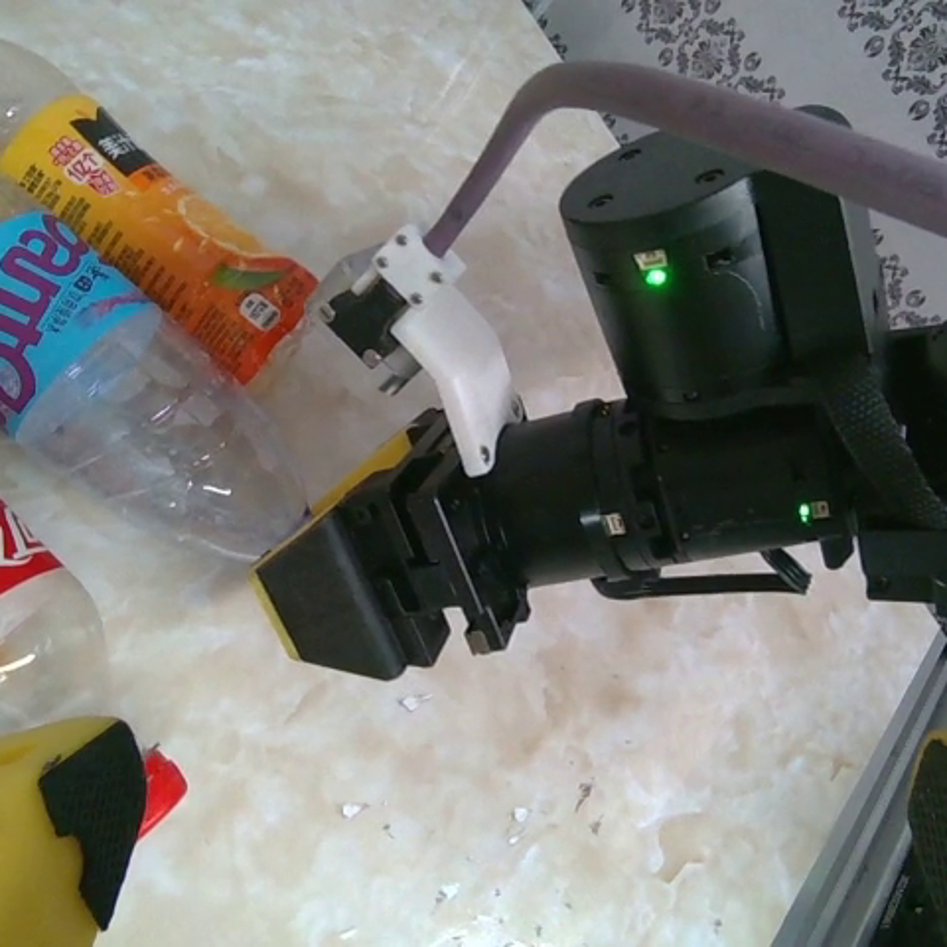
Question: Which sideways direction, as seen in the image, moves the gripper away from the blue label at pixel (x=40, y=344)?
Answer: right

Question: what move in the camera's directions, left/right, up/down and forward/back, gets the orange-label bottle at pixel (x=160, y=237) to where the blue label at pixel (x=40, y=344) is?
Answer: 1.5 centimetres to the left, 5.1 centimetres down, 5.3 centimetres back

